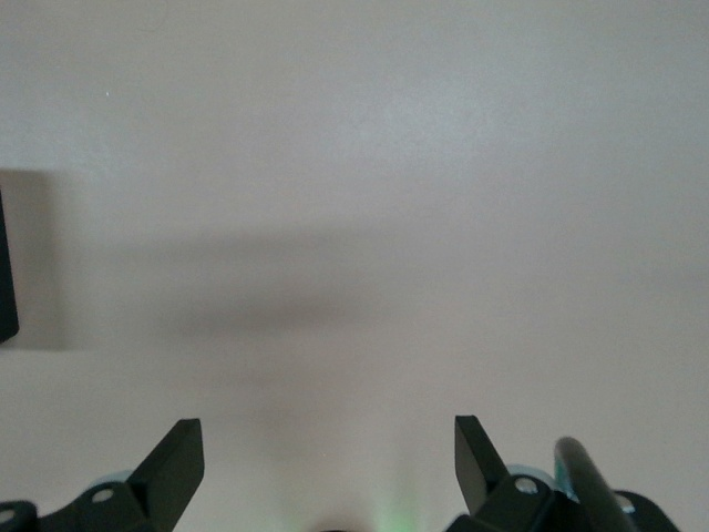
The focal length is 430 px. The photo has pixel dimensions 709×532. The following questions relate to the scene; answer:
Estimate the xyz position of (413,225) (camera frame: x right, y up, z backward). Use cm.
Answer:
(7.4, 5.5, -56.5)

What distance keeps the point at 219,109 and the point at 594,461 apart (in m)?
0.73

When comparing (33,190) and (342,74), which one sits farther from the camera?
(33,190)

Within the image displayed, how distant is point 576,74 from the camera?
0.52 m

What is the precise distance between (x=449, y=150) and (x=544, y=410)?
0.40 metres

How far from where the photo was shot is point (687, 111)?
0.53 meters

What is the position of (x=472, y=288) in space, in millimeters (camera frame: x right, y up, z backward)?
(157, -29, -584)

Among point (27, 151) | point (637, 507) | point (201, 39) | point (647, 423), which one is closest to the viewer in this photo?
point (637, 507)

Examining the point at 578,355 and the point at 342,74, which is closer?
the point at 342,74

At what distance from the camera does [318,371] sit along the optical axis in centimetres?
61.7

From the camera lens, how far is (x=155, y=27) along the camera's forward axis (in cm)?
51.1

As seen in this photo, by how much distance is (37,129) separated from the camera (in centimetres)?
54.1

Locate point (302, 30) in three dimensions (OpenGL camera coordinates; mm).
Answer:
(-65, 284, -510)

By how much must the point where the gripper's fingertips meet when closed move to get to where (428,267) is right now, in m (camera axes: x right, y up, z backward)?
(0.106, 0.060, -0.414)

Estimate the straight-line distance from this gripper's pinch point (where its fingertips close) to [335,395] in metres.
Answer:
0.48

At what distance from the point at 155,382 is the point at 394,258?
394 millimetres

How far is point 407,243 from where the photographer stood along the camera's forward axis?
22.47 inches

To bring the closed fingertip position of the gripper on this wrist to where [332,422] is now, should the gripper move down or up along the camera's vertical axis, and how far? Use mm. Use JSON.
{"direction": "down", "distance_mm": 171}

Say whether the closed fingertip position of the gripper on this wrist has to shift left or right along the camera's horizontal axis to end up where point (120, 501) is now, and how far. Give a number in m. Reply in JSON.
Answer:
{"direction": "left", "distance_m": 0.046}

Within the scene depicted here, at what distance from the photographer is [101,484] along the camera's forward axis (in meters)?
0.11

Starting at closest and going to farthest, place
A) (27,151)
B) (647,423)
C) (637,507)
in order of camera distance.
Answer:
1. (637,507)
2. (27,151)
3. (647,423)

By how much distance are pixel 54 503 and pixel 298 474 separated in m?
0.40

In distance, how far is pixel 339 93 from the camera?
1.729 ft

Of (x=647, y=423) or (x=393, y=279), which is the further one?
(x=647, y=423)

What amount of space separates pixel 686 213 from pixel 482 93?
313 millimetres

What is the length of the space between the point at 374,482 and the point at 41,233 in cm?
59.8

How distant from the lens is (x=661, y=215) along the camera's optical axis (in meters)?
0.56
